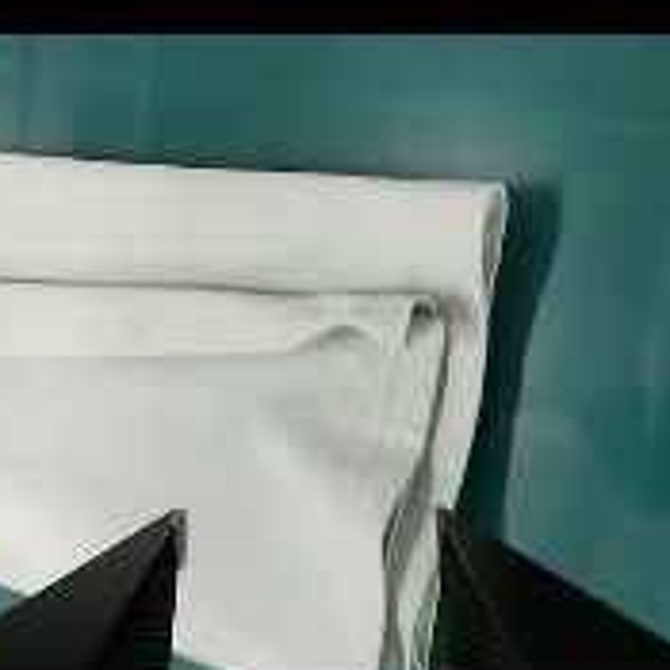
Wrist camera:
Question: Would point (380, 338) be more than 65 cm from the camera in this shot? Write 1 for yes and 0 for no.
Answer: 0

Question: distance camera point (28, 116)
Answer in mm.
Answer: about 329 mm

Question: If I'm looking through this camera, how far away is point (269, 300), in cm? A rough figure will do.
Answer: about 28 cm

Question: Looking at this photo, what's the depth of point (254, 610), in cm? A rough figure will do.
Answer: about 29 cm

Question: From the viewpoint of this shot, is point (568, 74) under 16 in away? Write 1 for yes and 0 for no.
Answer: 1

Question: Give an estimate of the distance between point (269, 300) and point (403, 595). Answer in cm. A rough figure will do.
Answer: about 10 cm

